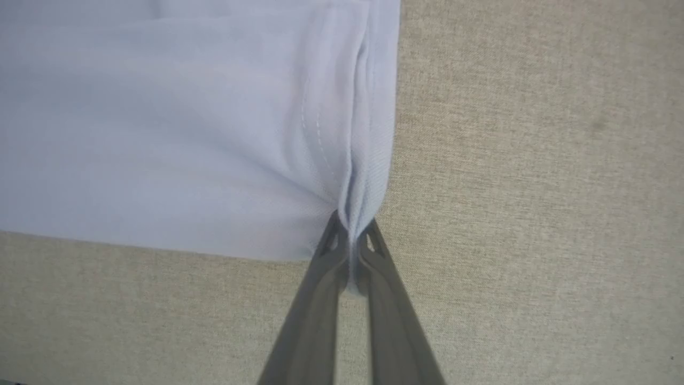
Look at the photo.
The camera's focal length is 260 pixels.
point (254,271) camera depth (centimeters) ... 14
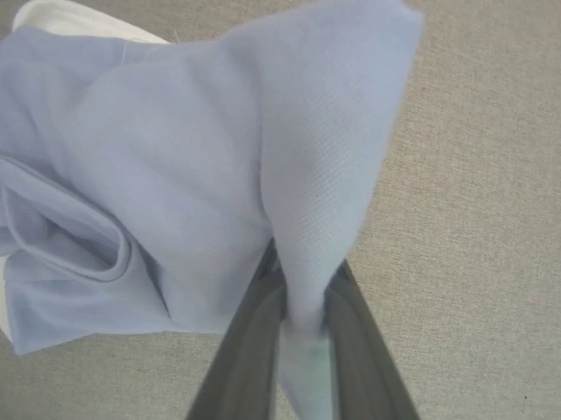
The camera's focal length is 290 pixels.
point (481,141) camera depth (centimeters) ... 20
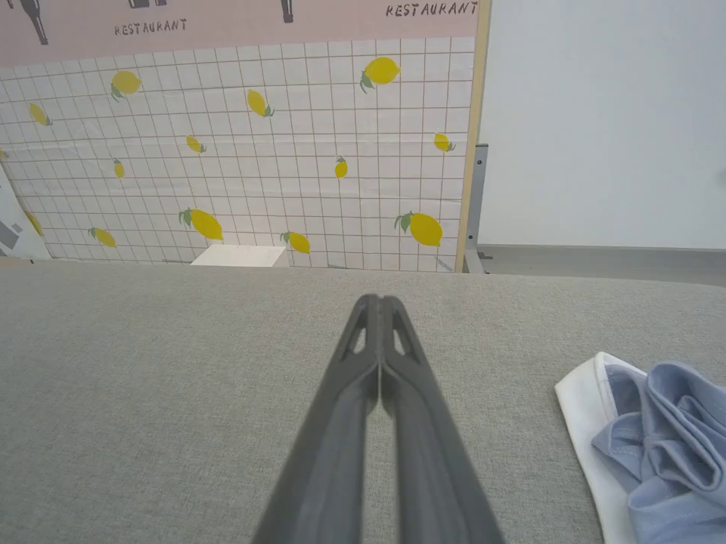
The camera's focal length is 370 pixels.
point (63,351) camera depth (centimeters) ... 33
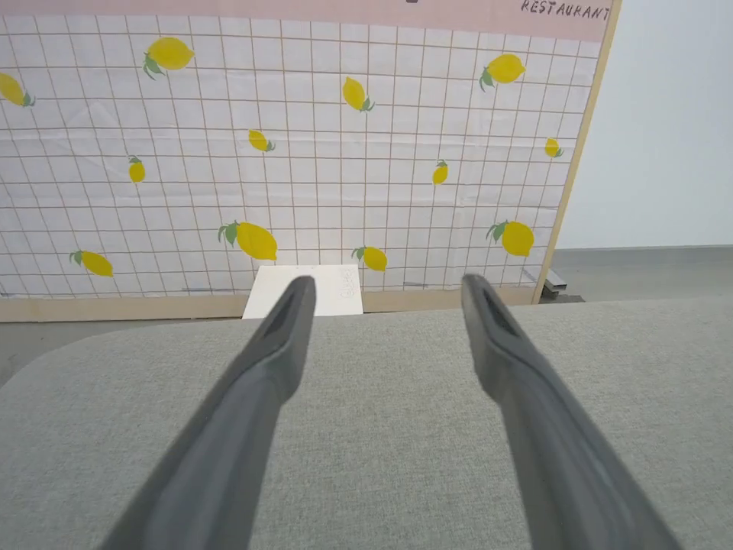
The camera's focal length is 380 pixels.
point (117,30) camera depth (centimeters) ... 57
